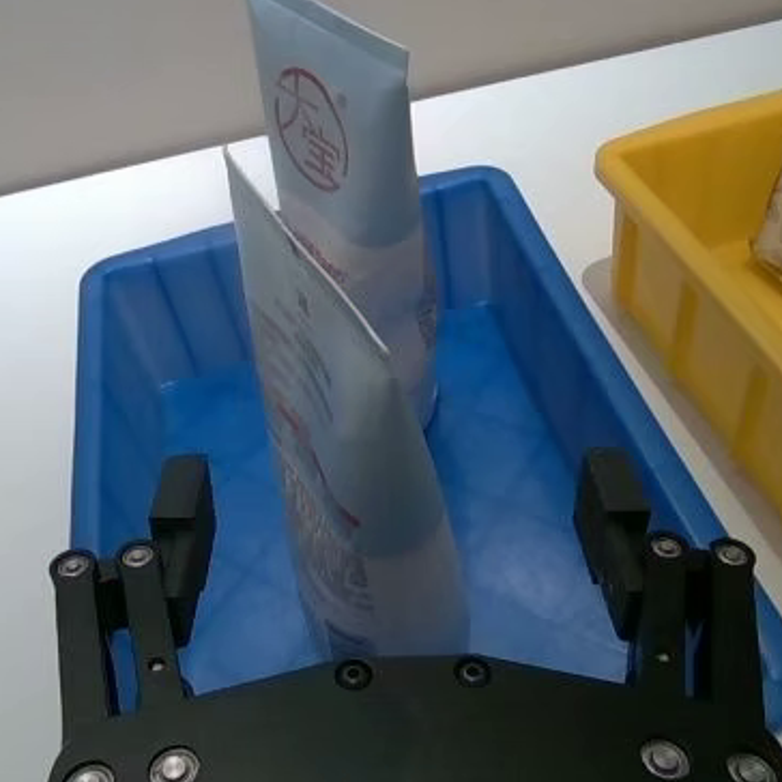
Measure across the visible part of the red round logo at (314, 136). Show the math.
Physical span ≈ 3.8 cm
Edges: (285, 69), (337, 189)
Span in the image = √((337 - 285)² + (189 - 69)²) = 131 px
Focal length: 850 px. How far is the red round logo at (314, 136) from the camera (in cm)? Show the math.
Distance from the camera = focal length · physical span / span in the image = 850 · 3.8 / 131 = 24.7 cm
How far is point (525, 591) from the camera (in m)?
0.297
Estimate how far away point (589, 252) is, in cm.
41.6
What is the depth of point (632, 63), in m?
0.532
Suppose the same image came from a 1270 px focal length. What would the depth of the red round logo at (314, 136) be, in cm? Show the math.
Distance from the camera = focal length · physical span / span in the image = 1270 · 3.8 / 131 = 36.8 cm
